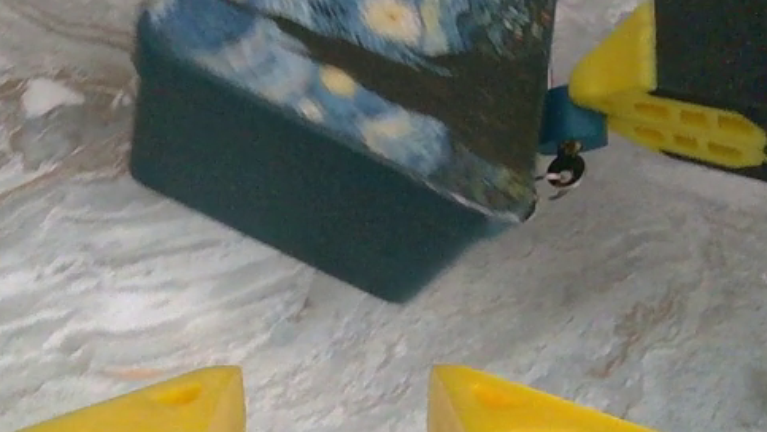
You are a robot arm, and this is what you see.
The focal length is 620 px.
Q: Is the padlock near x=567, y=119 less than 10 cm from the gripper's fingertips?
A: No.
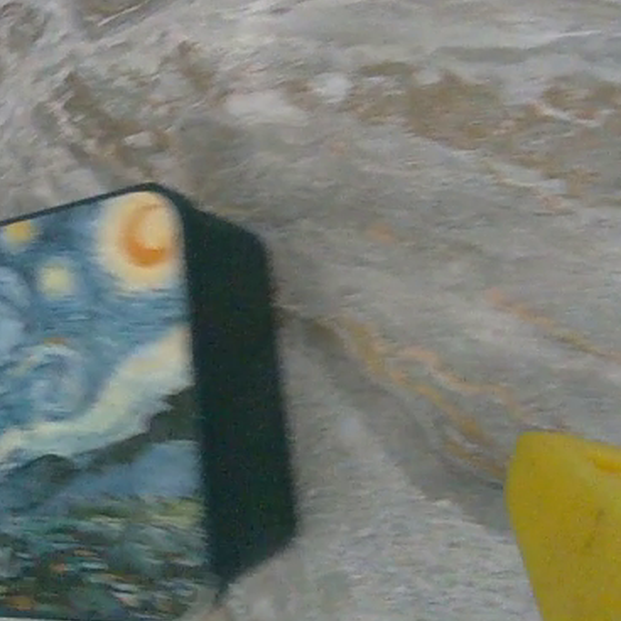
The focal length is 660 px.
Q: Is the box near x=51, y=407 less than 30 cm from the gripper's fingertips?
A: Yes.
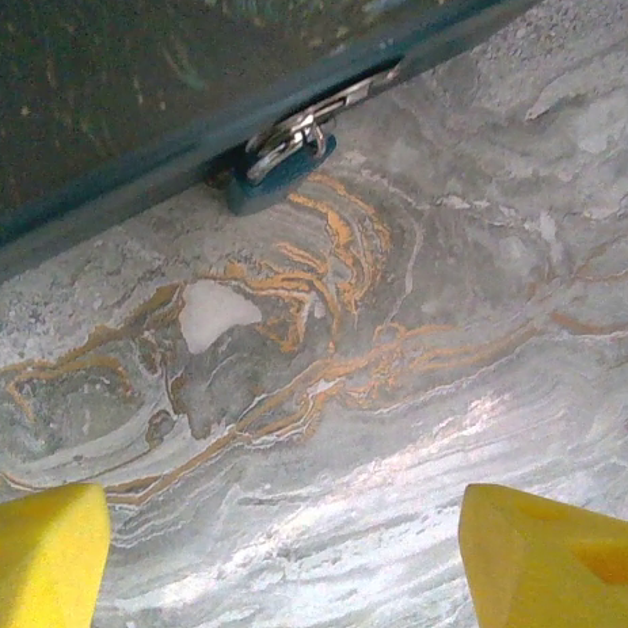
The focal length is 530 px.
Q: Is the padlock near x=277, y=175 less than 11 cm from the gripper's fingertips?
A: Yes.
